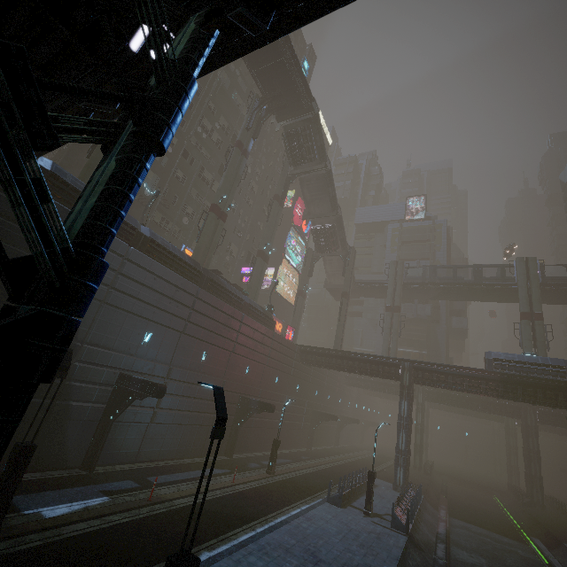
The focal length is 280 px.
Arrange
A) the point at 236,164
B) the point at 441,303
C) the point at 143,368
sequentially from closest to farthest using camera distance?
the point at 143,368
the point at 236,164
the point at 441,303

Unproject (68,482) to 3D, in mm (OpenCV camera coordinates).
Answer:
(-9887, 9153, 13047)

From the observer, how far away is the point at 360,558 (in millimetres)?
12570

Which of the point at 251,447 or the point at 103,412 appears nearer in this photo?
the point at 103,412

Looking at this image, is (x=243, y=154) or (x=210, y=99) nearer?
(x=243, y=154)

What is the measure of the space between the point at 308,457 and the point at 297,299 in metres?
21.8

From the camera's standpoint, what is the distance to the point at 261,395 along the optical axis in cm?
2909

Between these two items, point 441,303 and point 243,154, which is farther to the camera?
point 441,303

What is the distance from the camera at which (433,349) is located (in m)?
51.7

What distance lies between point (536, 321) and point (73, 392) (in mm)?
46843

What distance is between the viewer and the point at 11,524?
932 cm

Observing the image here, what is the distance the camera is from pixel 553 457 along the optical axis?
62.4m

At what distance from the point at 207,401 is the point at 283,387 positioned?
1248 centimetres

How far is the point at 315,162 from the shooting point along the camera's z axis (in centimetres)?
3866

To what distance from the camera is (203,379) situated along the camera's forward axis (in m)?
22.1

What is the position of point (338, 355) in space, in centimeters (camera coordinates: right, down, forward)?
(657, 857, 3366)

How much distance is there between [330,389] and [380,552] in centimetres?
3268

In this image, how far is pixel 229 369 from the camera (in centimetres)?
2502

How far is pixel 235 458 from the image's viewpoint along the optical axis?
79.9ft

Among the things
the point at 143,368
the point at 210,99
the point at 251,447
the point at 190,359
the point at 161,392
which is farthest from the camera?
the point at 210,99

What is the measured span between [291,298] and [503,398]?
117 ft

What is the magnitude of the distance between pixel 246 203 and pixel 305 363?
25.9 meters

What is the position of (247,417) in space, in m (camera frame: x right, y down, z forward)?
(-3.15, 11.78, 24.89)
